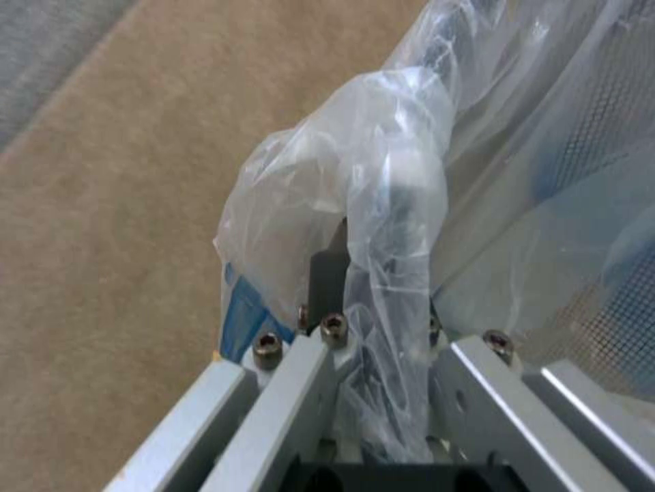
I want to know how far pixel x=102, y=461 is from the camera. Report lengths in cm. 33.2
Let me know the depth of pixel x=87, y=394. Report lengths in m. 0.346
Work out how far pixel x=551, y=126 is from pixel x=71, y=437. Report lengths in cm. 44.9
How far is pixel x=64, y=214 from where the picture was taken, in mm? 395
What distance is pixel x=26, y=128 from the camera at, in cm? 41.2
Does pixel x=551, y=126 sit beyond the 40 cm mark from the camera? no
